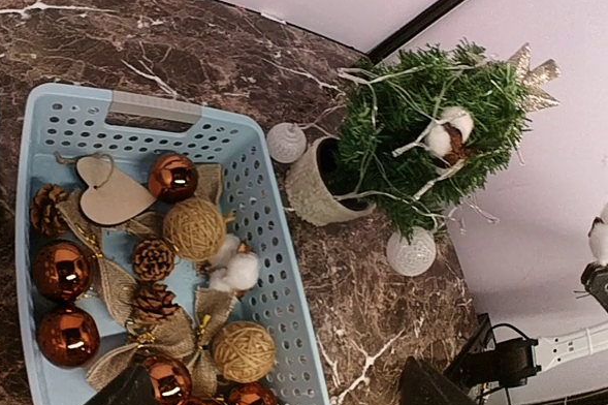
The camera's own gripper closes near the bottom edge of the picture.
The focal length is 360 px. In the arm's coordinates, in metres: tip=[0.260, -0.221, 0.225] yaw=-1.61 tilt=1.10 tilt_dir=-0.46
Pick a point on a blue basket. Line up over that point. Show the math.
Blue basket: pixel (304, 346)
Spot straight below the gripper: (108, 375)
Error right in the picture ≈ 0.136 m
Error up in the picture ≈ 0.033 m
Picture right, in the arm's axes = (cos(yaw), sin(yaw)) = (cos(-1.61), sin(-1.61)) = (-0.039, -0.999)
Picture up, in the arm's axes = (-sin(yaw), cos(yaw)) = (0.999, -0.039)
Move = error right * picture right + error up * picture up = 0.136 * (-0.039, -0.999) + 0.033 * (0.999, -0.039) = (0.028, -0.137) m
Goal = tip + move = (0.260, -0.221) + (0.028, -0.137) = (0.288, -0.358) m
Length of the move = sqrt(0.028^2 + (-0.137)^2) = 0.140 m
Lined up already (within 0.02 m)? 0.140 >= 0.02, so no
